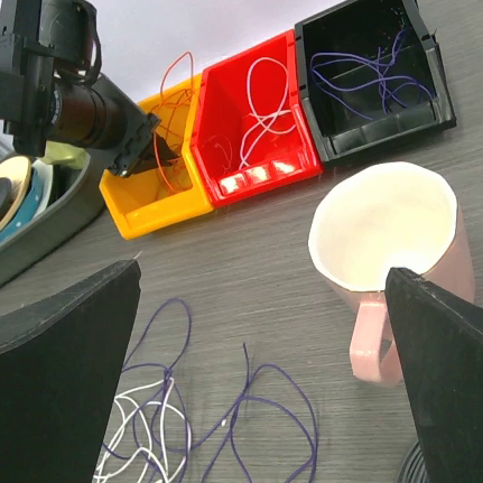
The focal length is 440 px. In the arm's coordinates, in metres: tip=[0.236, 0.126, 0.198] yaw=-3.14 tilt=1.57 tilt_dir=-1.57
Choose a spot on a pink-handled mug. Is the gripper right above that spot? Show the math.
Pink-handled mug: at (392, 215)
Spot straight below the gripper: (358, 377)
Offset right in the picture ≈ 0.032 m
Offset up in the picture ≈ 0.099 m
Picture right, in the arm's axes = (cos(yaw), sin(yaw)) = (cos(-3.14), sin(-3.14)) = (-1.000, -0.002)
Picture up, in the arm's axes = (-sin(yaw), cos(yaw)) = (0.002, -1.000)
Move = offset right × picture right + offset up × picture up = 0.032 × (-1.000, -0.002) + 0.099 × (0.002, -1.000) = (-0.032, -0.099) m
New position = tip + move = (0.236, 0.126) + (-0.032, -0.099) = (0.204, 0.027) m
Length of the move = √((-0.032)² + (-0.099)²) = 0.104 m
Lined up (within 0.02 m)? 0.104 ≥ 0.02, so no
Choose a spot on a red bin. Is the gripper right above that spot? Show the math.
Red bin: at (228, 168)
Spot straight below the gripper: (358, 377)
Offset right in the picture ≈ -0.133 m
Offset up in the picture ≈ 0.273 m
Picture right, in the arm's axes = (cos(yaw), sin(yaw)) = (cos(-3.14), sin(-3.14)) = (-1.000, -0.002)
Picture up, in the arm's axes = (-sin(yaw), cos(yaw)) = (0.002, -1.000)
Move = offset right × picture right + offset up × picture up = -0.133 × (-1.000, -0.002) + 0.273 × (0.002, -1.000) = (0.134, -0.273) m
New position = tip + move = (0.236, 0.126) + (0.134, -0.273) = (0.370, -0.147) m
Length of the move = √(0.134² + (-0.273)²) = 0.304 m
Lined up (within 0.02 m)? 0.304 ≥ 0.02, so no
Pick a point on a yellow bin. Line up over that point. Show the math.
Yellow bin: at (144, 205)
Spot straight below the gripper: (358, 377)
Offset right in the picture ≈ -0.251 m
Offset up in the picture ≈ 0.270 m
Picture right, in the arm's axes = (cos(yaw), sin(yaw)) = (cos(-3.14), sin(-3.14)) = (-1.000, -0.002)
Picture up, in the arm's axes = (-sin(yaw), cos(yaw)) = (0.002, -1.000)
Move = offset right × picture right + offset up × picture up = -0.251 × (-1.000, -0.002) + 0.270 × (0.002, -1.000) = (0.252, -0.269) m
New position = tip + move = (0.236, 0.126) + (0.252, -0.269) = (0.488, -0.143) m
Length of the move = √(0.252² + (-0.269)²) = 0.369 m
Lined up already (within 0.02 m)? 0.369 ≥ 0.02, so no
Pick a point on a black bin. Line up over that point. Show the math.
Black bin: at (377, 25)
Spot straight below the gripper: (358, 377)
Offset right in the picture ≈ 0.059 m
Offset up in the picture ≈ 0.386 m
Picture right, in the arm's axes = (cos(yaw), sin(yaw)) = (cos(-3.14), sin(-3.14)) = (-1.000, -0.002)
Picture up, in the arm's axes = (-sin(yaw), cos(yaw)) = (0.002, -1.000)
Move = offset right × picture right + offset up × picture up = 0.059 × (-1.000, -0.002) + 0.386 × (0.002, -1.000) = (-0.058, -0.386) m
New position = tip + move = (0.236, 0.126) + (-0.058, -0.386) = (0.178, -0.260) m
Length of the move = √((-0.058)² + (-0.386)²) = 0.390 m
Lined up already (within 0.02 m)? 0.390 ≥ 0.02, so no
